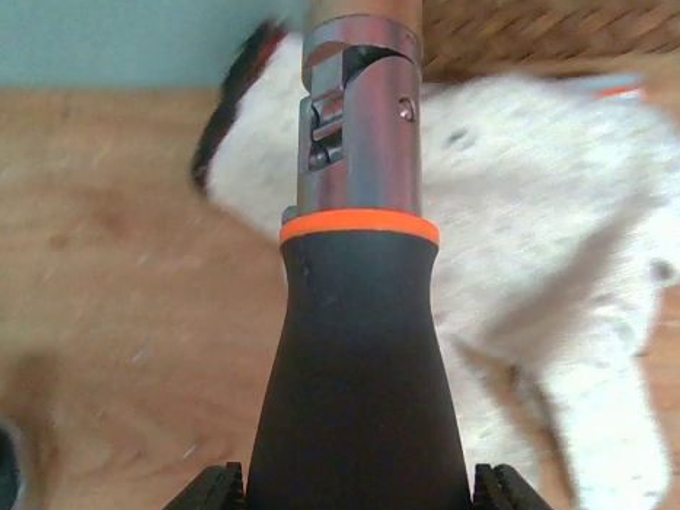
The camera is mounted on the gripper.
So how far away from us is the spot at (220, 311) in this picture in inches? 7.7
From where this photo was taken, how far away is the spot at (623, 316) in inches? 6.3
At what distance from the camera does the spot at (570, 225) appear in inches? 7.0
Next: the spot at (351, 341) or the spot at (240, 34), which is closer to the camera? spot at (351, 341)
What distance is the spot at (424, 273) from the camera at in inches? 3.3
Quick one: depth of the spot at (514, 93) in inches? 7.3
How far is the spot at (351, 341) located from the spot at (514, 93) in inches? 5.5
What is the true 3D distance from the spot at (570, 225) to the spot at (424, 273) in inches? 4.4
